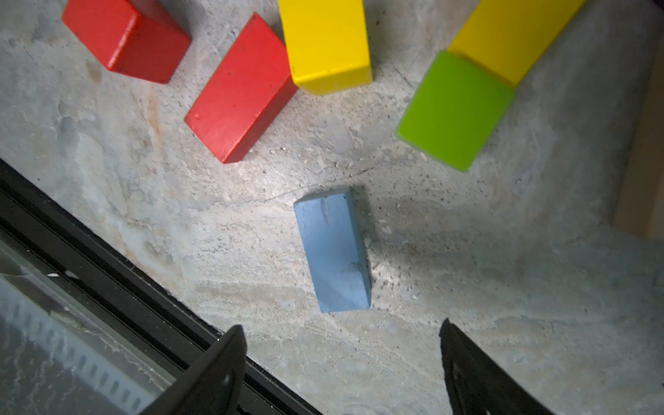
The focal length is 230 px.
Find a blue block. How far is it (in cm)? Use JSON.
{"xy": [326, 211], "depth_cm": 11.7}
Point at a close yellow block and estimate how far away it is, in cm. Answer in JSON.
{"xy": [323, 25], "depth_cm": 8.5}
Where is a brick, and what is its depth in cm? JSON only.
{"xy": [250, 88], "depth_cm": 10.9}
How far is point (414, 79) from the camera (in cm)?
10.9
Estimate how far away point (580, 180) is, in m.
0.11
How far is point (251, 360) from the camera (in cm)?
16.7
